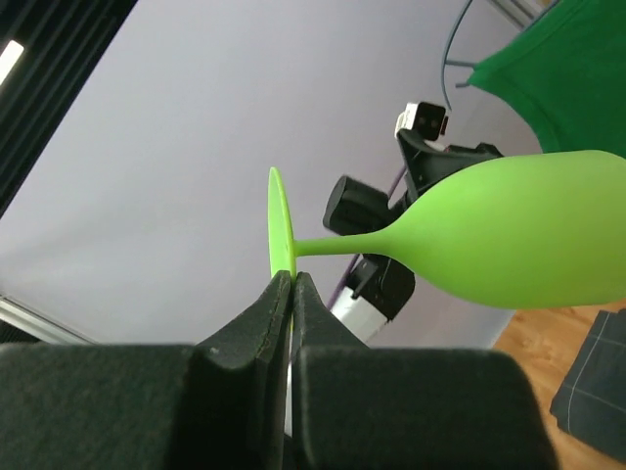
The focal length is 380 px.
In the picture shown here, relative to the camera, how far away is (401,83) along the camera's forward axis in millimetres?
759

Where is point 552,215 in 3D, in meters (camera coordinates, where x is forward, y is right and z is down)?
(0.155, 0.100, -0.007)

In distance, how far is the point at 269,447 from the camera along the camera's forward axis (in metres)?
0.07

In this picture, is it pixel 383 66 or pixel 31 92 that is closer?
pixel 383 66

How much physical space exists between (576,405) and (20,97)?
297.6 centimetres

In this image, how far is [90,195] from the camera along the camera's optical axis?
69.5cm

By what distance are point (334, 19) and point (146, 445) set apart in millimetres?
817

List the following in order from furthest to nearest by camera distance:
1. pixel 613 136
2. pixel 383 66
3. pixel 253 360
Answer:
pixel 383 66, pixel 613 136, pixel 253 360

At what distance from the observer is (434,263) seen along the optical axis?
169mm

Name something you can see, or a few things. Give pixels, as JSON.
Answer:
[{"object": "green wine glass", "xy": [508, 235]}]

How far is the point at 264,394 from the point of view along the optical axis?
0.214ft

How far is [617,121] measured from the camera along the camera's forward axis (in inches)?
20.25

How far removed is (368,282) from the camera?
0.44 metres

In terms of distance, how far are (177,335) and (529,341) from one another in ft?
2.22

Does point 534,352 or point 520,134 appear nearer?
point 534,352

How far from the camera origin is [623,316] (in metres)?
0.55

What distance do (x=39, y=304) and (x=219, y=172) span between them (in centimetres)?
41.5

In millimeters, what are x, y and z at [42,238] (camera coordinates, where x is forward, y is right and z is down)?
(691, -491, 11)
